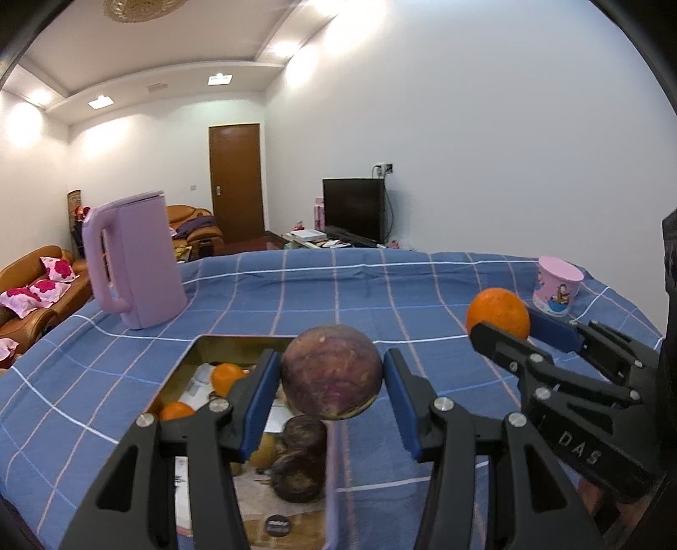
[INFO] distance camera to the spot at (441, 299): 41 cm.
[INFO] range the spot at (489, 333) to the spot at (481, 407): 13 cm.
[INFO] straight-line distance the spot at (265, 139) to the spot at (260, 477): 462 cm.
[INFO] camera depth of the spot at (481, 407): 20 cm.
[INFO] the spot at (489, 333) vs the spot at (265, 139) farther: The spot at (265, 139).
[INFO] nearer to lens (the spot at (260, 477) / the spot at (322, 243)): The spot at (260, 477).
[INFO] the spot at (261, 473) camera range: 15 cm.
